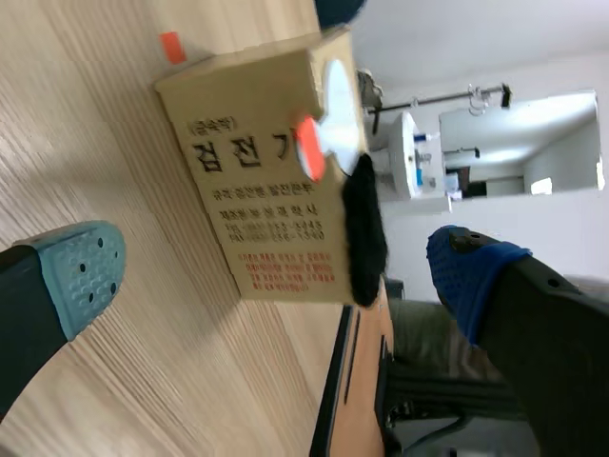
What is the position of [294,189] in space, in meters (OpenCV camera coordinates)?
(-0.010, -0.023, 0.237)

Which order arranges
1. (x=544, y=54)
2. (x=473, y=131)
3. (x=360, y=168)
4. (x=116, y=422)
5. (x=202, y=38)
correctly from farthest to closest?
(x=473, y=131), (x=544, y=54), (x=202, y=38), (x=360, y=168), (x=116, y=422)

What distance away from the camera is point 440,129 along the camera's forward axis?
97.60 inches

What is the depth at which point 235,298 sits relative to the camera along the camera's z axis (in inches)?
12.69

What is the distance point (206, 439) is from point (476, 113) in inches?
99.20

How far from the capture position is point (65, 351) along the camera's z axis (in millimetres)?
178

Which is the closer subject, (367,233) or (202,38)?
(367,233)

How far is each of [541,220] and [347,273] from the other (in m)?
2.372

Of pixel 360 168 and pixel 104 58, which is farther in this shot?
pixel 360 168

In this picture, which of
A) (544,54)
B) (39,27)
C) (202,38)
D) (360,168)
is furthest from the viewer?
(544,54)

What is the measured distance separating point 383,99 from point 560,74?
1025 mm

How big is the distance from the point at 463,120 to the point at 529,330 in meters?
2.623

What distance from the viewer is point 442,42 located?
1.891m

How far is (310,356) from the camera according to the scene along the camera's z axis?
48.3cm

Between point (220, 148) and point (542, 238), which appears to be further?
point (542, 238)

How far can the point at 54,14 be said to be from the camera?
0.183 meters

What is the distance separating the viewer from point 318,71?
0.660 feet

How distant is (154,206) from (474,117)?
2.523 meters

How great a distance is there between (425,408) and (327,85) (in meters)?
0.860

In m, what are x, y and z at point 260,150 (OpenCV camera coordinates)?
(-0.031, -0.046, 0.230)

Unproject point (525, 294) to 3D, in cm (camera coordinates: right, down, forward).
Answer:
(4.4, 1.4, 7.5)

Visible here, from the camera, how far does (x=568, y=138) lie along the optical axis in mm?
2264

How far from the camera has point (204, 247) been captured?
0.940 ft
